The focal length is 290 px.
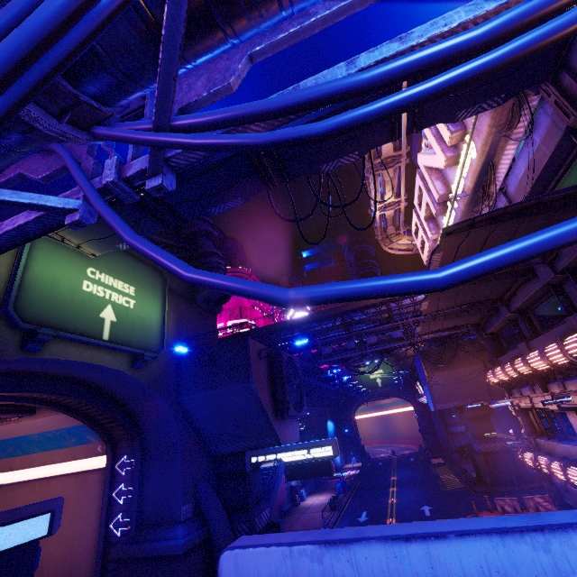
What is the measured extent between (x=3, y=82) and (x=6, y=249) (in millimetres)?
3250

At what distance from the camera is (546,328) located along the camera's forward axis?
13.8 m

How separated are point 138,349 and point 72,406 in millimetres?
5486

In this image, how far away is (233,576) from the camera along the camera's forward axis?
2.26 metres

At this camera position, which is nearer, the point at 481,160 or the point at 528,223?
the point at 528,223

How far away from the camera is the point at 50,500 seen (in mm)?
8328

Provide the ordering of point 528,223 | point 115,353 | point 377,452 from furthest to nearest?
1. point 377,452
2. point 115,353
3. point 528,223

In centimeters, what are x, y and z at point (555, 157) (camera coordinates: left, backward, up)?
(-885, -955, 434)

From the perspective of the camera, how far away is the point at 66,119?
2639 millimetres

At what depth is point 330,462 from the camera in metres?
14.8

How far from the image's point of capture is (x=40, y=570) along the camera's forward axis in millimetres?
16719

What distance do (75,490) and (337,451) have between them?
16.8 meters

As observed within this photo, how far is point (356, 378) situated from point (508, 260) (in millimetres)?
66659

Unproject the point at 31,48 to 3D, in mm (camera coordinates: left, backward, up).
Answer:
(1325, -1485, 1237)

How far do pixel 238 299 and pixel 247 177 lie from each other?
44062 millimetres

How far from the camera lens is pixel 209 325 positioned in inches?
910

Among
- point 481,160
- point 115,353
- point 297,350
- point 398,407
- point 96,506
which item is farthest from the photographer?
point 398,407

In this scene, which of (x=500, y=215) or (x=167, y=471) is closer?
(x=500, y=215)

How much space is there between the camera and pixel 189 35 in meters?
2.29

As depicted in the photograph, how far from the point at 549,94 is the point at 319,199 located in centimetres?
730

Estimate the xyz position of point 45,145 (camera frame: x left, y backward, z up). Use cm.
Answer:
(268, -318, 157)

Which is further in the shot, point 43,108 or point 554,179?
point 554,179

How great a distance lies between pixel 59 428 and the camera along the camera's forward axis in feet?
59.5
